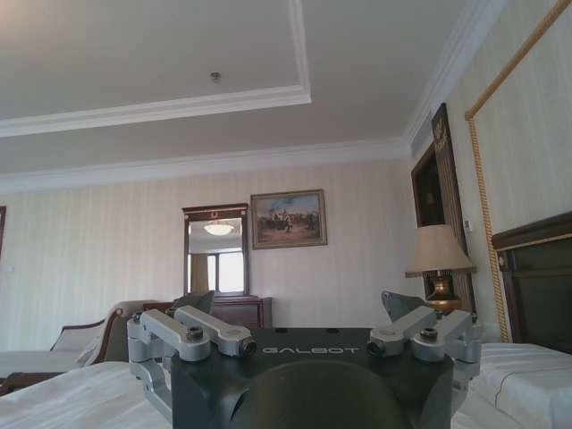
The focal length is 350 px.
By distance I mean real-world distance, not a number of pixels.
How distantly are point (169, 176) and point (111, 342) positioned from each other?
1.822m

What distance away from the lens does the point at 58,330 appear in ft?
12.347

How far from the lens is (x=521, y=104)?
1.577 meters

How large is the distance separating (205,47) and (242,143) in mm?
1306

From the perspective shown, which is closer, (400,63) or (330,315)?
(400,63)

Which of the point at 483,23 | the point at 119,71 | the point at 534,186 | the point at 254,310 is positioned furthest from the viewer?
the point at 254,310

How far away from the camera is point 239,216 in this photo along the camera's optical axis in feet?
12.231

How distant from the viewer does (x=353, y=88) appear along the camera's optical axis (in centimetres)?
273.6

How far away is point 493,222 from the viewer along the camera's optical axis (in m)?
1.901

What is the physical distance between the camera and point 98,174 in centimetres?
403.9

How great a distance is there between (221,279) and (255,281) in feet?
1.168

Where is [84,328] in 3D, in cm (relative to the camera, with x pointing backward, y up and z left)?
(-366.0, -117.8, 208.2)

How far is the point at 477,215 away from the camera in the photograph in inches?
82.79

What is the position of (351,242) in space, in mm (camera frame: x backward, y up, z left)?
(-3552, -262, -704)

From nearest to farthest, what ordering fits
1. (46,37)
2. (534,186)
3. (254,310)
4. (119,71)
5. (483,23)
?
(534,186)
(483,23)
(46,37)
(119,71)
(254,310)

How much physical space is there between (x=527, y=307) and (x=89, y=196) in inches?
165.03

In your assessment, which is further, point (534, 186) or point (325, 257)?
point (325, 257)

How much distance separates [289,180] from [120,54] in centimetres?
196.5

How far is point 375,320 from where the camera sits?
336.6 centimetres

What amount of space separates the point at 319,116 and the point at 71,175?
2.984 m

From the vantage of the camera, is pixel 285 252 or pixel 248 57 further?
pixel 285 252

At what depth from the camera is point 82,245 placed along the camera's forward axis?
3.921 m

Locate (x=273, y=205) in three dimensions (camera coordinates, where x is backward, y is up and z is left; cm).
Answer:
(-372.9, 12.4, 9.7)
